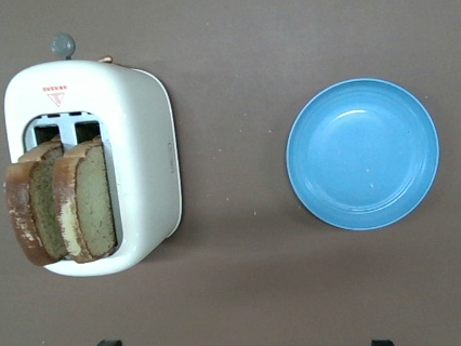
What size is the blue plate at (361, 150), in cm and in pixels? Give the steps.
True size ≈ 19.9 cm
Edges: (287, 154), (438, 154)
Size in the image = 438 - 287 = 151 px
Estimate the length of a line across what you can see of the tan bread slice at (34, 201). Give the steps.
True size ≈ 10.7 cm
Edges: (33, 148), (37, 264)
Size in the image = √((37 - 33)² + (264 - 148)²) = 116 px
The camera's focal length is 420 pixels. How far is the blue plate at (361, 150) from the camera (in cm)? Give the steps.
Distance = focal length × true size / size in the image = 420 × 19.9 / 151 = 55.4 cm
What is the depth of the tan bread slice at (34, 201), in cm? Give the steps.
Distance = focal length × true size / size in the image = 420 × 10.7 / 116 = 38.7 cm
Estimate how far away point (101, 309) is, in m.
0.621
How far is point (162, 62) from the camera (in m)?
0.555
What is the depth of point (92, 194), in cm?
38.6
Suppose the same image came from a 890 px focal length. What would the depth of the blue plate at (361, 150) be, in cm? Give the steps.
Distance = focal length × true size / size in the image = 890 × 19.9 / 151 = 117.3 cm
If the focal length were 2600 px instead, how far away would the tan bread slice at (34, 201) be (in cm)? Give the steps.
Distance = focal length × true size / size in the image = 2600 × 10.7 / 116 = 239.8 cm
